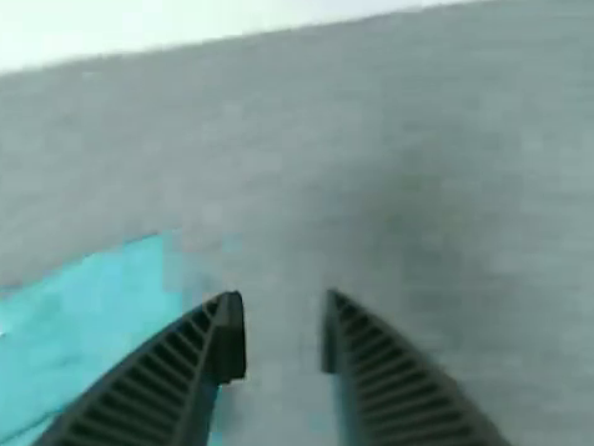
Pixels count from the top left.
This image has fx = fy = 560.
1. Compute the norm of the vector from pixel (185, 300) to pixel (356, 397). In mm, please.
207 mm
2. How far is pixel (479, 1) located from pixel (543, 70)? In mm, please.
61 mm
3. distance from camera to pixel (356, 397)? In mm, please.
95 mm
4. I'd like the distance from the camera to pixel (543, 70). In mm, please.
330 mm
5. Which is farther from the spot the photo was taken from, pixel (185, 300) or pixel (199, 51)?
pixel (199, 51)
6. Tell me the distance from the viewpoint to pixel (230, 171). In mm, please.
318 mm
